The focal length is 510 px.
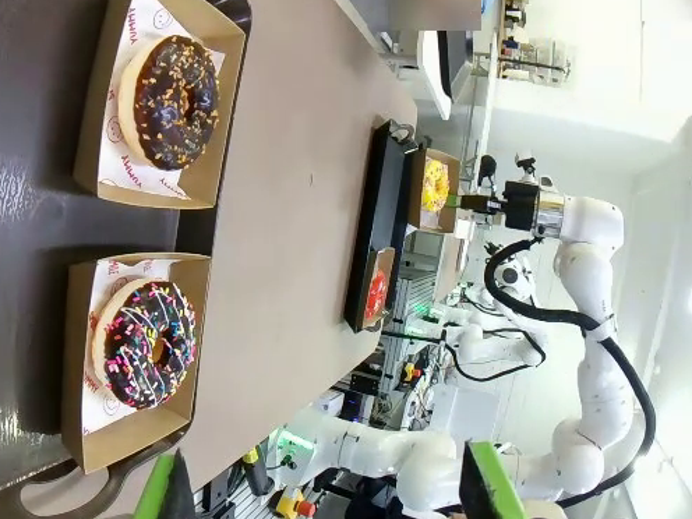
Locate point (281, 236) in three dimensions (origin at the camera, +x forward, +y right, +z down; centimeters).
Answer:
(58.7, -7.6, -2.7)

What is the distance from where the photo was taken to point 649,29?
341.2cm

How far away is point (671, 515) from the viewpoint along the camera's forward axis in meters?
2.271

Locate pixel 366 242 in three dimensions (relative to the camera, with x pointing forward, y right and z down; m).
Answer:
(0.864, 0.035, -0.030)

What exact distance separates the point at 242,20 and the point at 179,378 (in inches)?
11.47

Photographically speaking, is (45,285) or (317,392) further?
(317,392)

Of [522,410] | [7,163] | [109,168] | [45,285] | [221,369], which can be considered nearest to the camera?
[7,163]

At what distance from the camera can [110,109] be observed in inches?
11.12

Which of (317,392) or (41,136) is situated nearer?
(41,136)

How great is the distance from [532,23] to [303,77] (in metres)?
4.196

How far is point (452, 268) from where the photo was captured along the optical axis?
2960 millimetres

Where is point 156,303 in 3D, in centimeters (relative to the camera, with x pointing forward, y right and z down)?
(32.6, -12.8, 2.9)

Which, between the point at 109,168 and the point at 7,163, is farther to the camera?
the point at 109,168

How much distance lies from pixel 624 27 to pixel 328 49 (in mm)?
4146

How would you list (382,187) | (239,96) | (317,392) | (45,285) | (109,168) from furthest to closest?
(382,187)
(317,392)
(239,96)
(109,168)
(45,285)

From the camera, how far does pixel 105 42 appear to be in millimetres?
263

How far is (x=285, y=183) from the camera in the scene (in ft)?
1.880

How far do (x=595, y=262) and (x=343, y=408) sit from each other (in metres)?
2.335

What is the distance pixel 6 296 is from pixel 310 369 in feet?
1.852

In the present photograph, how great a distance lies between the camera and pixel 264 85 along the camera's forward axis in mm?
482

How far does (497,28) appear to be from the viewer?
373.9 centimetres

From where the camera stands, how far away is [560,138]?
13.314 feet

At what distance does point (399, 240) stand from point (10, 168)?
0.948 m
